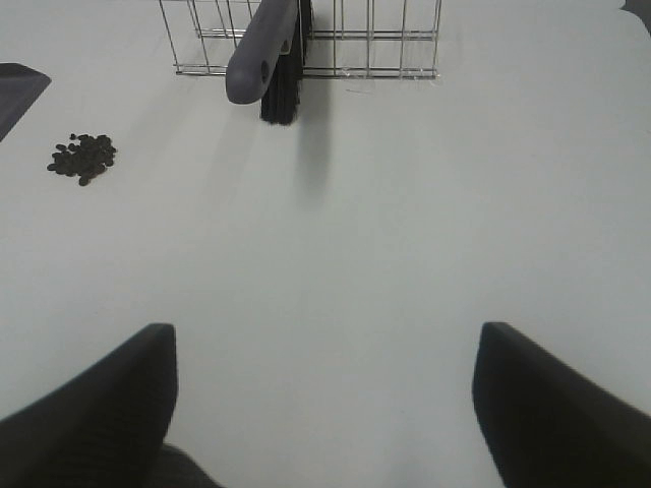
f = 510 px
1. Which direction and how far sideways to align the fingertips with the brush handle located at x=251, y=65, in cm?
Left by 4.2 centimeters.
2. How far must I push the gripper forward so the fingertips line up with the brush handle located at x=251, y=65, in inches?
Roughly 9.5 inches.
